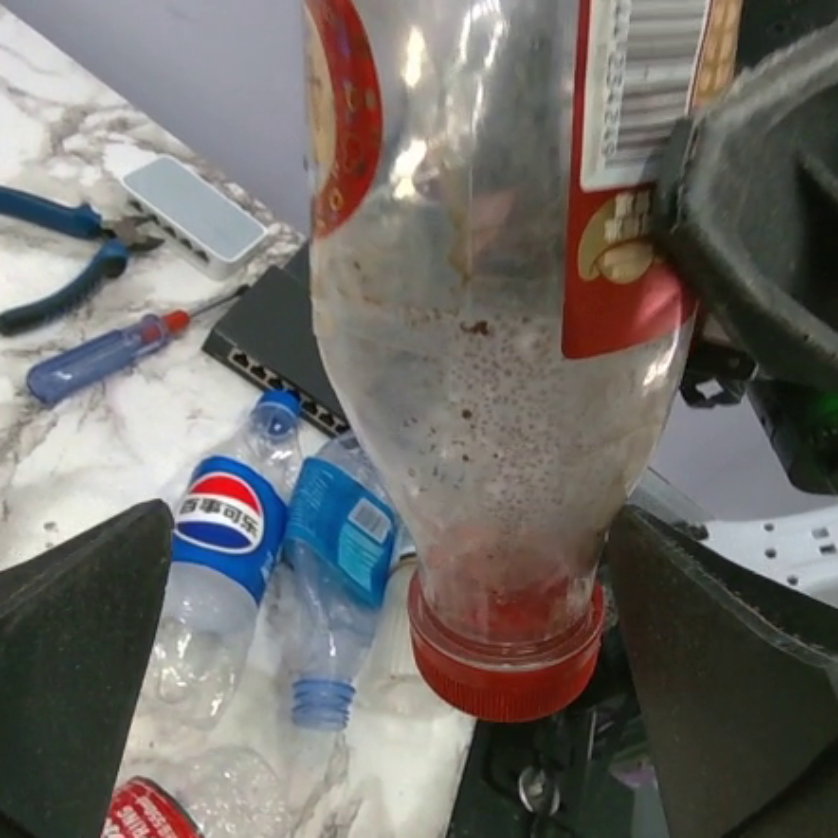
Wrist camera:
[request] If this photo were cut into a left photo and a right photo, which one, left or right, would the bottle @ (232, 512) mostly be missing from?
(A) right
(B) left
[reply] A
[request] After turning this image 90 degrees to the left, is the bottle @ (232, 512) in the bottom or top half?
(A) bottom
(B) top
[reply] A
